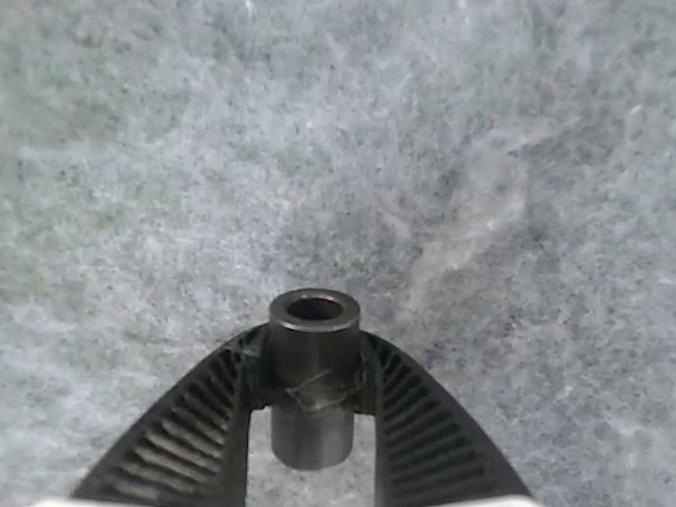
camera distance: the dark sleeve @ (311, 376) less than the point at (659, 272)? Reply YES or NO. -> YES.
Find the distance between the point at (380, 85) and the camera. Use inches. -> I'd estimate 5.0 in.
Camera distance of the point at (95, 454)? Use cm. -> The camera is 14.0 cm from the point at (95, 454).
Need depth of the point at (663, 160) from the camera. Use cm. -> The camera is 13.0 cm from the point at (663, 160).
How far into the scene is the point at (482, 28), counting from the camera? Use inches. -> The point at (482, 28) sits about 5.0 in away.
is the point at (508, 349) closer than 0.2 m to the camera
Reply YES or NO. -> YES.
